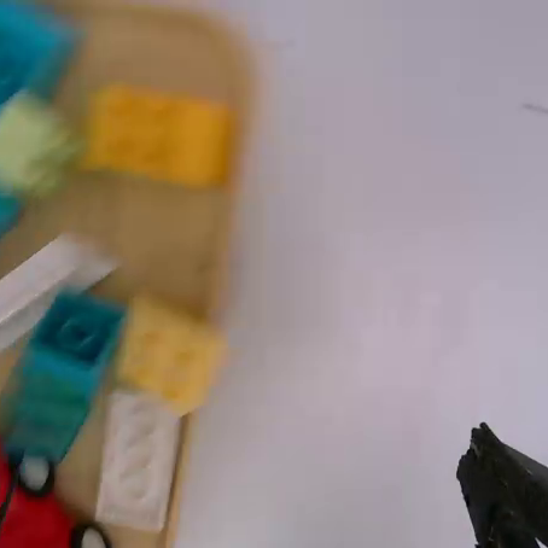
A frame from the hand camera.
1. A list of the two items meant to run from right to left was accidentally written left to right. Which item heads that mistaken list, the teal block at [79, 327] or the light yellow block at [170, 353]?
The teal block
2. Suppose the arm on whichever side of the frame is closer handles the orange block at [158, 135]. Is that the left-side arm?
Yes
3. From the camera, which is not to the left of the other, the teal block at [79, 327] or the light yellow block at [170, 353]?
The light yellow block
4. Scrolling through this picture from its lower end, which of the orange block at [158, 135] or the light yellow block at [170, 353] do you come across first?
The light yellow block
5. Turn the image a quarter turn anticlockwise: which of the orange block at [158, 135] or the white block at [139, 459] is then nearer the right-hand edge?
The white block
